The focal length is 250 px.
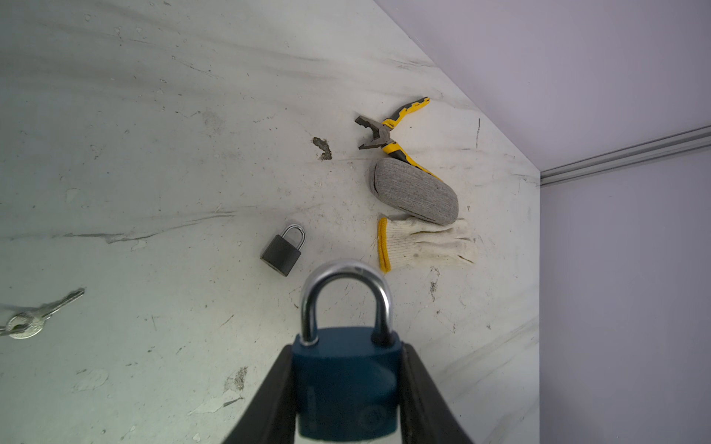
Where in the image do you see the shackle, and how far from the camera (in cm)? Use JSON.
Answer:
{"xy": [344, 265], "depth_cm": 8.2}

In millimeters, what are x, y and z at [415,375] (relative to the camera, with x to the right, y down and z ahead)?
(20, 45, 76)

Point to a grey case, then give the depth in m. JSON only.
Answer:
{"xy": [416, 192], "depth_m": 0.340}

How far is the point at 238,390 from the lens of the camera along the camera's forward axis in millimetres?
229

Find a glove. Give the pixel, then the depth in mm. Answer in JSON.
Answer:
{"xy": [423, 242], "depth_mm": 362}

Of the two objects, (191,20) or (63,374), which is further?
(191,20)

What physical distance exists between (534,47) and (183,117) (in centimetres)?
54.5

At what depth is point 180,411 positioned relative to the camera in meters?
0.21

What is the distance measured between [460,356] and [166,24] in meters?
0.54

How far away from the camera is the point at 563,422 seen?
0.50 meters

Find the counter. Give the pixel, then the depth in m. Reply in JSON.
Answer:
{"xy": [154, 154], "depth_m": 0.222}

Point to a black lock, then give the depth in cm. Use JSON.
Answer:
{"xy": [282, 252], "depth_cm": 25.8}

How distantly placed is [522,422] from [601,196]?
0.50 metres

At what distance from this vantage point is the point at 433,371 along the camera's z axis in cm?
36.0

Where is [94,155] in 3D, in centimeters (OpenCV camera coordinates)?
(-20.4, -4.7, 20.1)

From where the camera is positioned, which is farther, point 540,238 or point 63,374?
point 540,238

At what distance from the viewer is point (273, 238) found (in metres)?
0.27

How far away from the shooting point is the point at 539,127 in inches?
22.28

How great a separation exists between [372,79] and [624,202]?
61.3cm

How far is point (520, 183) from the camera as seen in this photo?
590 mm

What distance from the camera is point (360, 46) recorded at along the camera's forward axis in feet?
1.23

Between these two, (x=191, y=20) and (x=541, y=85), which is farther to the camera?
(x=541, y=85)
